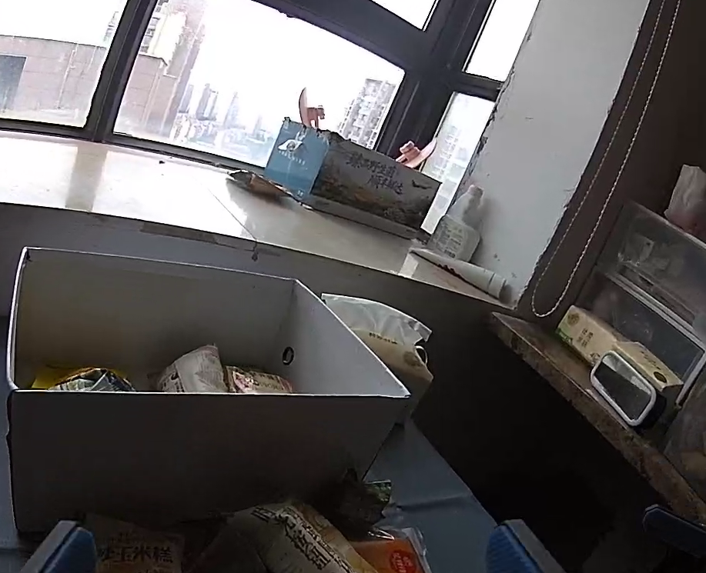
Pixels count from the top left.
<question>The surface at (605, 190) and the surface at (31, 499): which one is nearer to the camera? Answer in a sentence.</question>
<answer>The surface at (31, 499) is nearer the lens.</answer>
<question>Farther one, the surface at (374, 288) or the surface at (151, 28)? Answer in a sentence.</question>
<answer>The surface at (151, 28) is more distant.</answer>
<question>Could you tell me how far apart the surface at (39, 74) and the surface at (179, 195) really are? Tell me briefly.</question>
<answer>Roughly 53.6 cm.</answer>
<question>Estimate depth: the surface at (179, 195). Answer in a sentence.</question>
<answer>I'd say 64.2 cm.</answer>
<question>Given the surface at (39, 74) and the surface at (331, 518), return the one farther from the camera. Answer in a sentence.</question>
<answer>It would be the surface at (39, 74).</answer>
<question>Can you estimate how far the surface at (374, 288) is from the surface at (31, 499)? Tell me briefly.</question>
<answer>Roughly 53.7 cm in a straight line.</answer>
